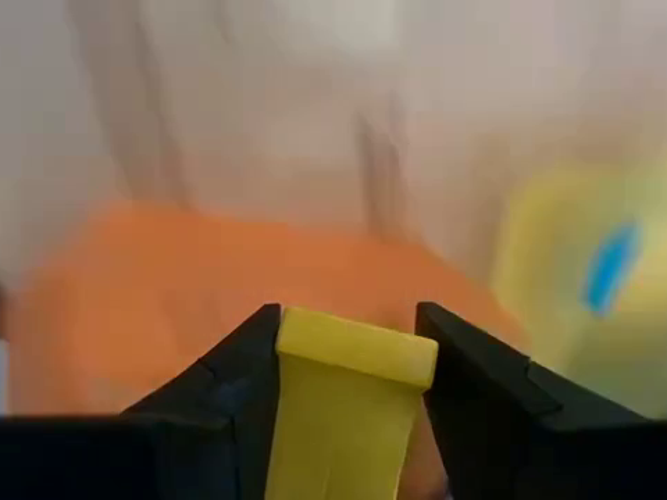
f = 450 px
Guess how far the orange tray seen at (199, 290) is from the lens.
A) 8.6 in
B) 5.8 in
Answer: A) 8.6 in
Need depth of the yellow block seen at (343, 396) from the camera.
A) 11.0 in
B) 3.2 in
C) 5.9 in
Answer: B) 3.2 in
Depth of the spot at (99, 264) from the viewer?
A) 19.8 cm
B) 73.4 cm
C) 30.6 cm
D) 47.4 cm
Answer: A) 19.8 cm
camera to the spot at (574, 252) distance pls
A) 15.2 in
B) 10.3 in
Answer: B) 10.3 in
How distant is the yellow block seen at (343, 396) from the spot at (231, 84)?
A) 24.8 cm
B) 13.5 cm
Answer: B) 13.5 cm
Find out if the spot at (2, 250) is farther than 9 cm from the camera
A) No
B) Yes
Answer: B) Yes
